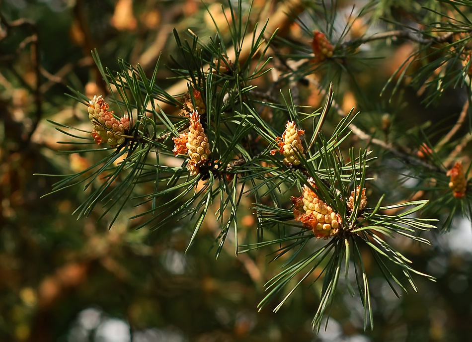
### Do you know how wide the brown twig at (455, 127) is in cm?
about 0.4 centimeters

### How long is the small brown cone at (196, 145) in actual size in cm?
about 2.6 centimeters

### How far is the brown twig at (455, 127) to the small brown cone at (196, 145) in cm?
about 22.3 centimeters

